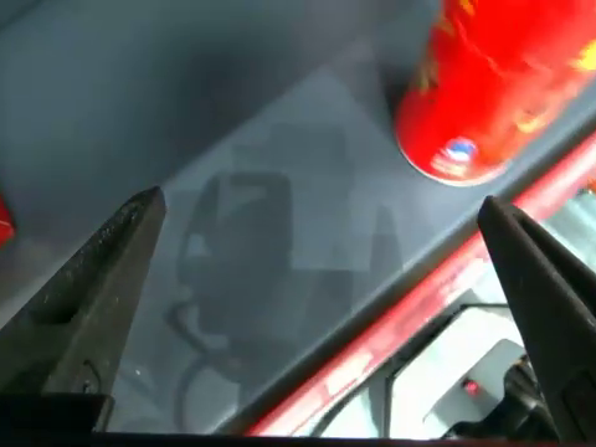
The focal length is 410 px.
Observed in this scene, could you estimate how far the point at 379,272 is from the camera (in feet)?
0.692

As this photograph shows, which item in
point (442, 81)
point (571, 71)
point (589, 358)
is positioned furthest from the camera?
point (442, 81)

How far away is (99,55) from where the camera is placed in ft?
0.804

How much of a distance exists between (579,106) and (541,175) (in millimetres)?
49

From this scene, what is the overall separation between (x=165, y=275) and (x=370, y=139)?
0.133 meters

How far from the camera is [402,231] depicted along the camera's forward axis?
0.215 m

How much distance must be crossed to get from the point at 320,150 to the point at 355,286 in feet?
0.251

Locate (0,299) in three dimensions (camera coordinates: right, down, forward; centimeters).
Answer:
(-15.9, 4.1, 21.1)

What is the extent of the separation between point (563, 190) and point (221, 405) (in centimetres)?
21.8

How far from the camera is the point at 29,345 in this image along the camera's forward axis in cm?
7.2

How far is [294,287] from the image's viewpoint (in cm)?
21.0

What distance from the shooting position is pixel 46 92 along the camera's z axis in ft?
0.787

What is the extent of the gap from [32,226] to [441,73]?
0.718ft

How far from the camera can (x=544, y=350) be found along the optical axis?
0.095m

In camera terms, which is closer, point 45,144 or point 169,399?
point 169,399

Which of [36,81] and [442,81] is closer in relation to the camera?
[442,81]

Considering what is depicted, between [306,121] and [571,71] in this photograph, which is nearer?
[571,71]

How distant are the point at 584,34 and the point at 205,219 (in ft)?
0.570

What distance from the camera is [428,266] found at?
0.212 meters

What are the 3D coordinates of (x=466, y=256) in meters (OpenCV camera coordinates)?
(0.088, 0.017, 0.214)

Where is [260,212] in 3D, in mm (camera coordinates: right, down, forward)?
(-21, -6, 219)

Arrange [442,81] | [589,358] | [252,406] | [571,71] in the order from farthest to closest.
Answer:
[252,406]
[442,81]
[571,71]
[589,358]

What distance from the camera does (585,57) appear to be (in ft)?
0.377
